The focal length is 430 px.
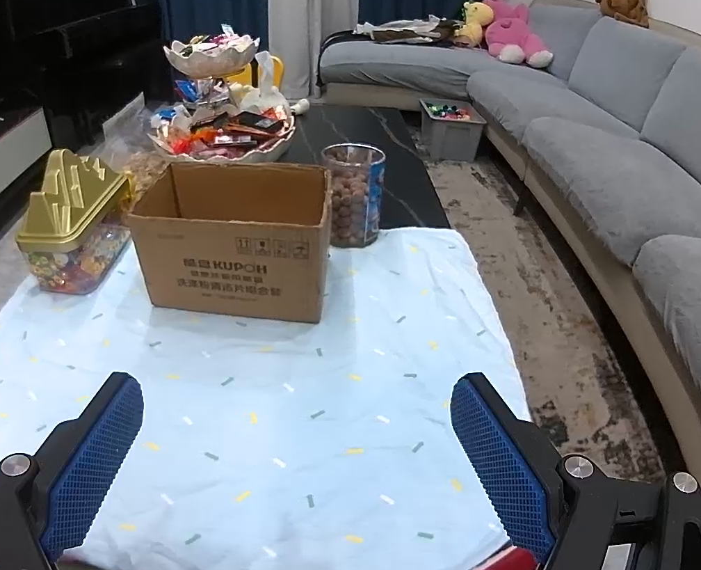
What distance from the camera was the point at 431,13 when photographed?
2427mm

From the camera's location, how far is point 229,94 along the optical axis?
42.11 inches

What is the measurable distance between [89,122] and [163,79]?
678 millimetres

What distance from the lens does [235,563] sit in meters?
0.313

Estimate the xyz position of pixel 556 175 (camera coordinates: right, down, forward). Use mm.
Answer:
(630, -315, 1158)

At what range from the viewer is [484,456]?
0.325ft

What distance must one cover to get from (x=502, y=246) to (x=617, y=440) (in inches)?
30.61

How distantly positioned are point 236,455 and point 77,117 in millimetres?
2343

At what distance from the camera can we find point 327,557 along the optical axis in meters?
0.327

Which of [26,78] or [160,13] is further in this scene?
[160,13]

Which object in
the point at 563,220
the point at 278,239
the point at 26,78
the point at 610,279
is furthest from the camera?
the point at 26,78

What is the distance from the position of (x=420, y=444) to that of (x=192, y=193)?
1.501 feet

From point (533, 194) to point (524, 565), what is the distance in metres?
1.498

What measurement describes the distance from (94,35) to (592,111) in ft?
7.650

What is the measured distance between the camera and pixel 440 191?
1695 mm

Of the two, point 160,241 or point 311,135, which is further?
point 311,135

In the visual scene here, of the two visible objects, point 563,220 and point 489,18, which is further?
point 489,18

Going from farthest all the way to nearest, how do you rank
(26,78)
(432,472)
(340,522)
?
(26,78)
(432,472)
(340,522)

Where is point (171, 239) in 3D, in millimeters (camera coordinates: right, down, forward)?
(-208, -51, 468)

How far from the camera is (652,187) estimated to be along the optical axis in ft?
3.040

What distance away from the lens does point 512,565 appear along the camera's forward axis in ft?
1.030

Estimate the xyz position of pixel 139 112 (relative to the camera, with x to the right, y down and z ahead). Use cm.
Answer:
(-44.6, -36.8, 78.4)

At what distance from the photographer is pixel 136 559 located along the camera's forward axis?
0.976ft
